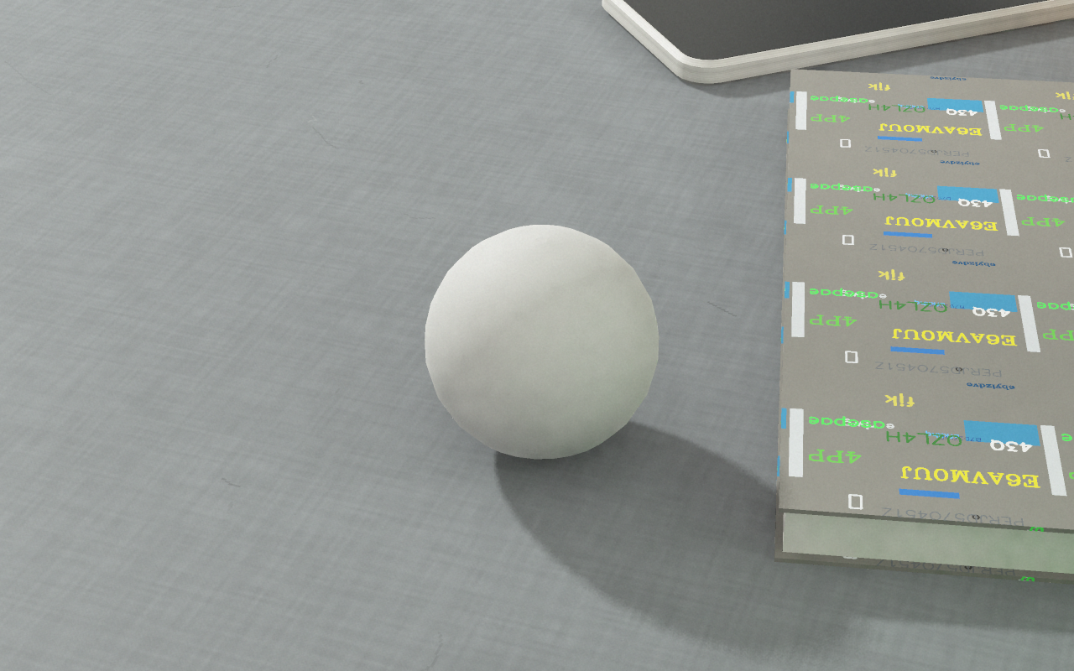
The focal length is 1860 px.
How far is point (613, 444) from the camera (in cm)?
39.5
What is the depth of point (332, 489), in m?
0.382
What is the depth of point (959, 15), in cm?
56.4
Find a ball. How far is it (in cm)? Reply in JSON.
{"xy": [541, 341], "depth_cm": 36.0}
